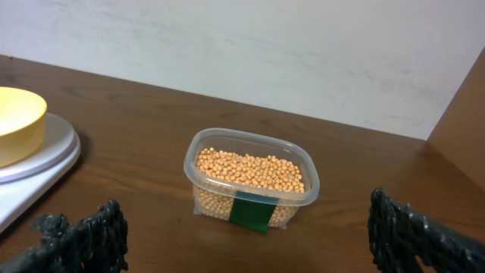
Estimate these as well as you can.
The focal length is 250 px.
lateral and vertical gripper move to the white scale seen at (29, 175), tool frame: 234 mm to the left, 80 mm down
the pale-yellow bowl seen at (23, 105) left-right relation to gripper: left
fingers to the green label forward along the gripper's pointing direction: 141 mm
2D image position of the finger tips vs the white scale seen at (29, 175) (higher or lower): lower
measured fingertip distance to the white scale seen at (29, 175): 290 mm
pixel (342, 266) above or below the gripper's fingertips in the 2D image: below
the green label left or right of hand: right
